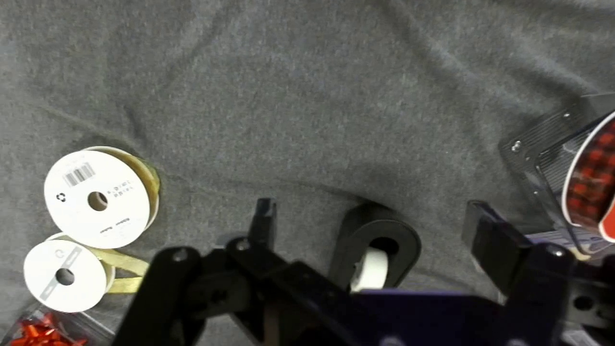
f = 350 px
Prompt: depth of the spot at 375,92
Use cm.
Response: 32.9 centimetres.

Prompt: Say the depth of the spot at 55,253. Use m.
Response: 0.360 metres.

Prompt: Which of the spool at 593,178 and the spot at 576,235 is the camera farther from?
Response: The spot at 576,235.

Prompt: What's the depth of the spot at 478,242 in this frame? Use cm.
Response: 15.0 centimetres.

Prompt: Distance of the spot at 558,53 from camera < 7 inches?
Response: No.

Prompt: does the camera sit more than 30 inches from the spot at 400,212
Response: No.

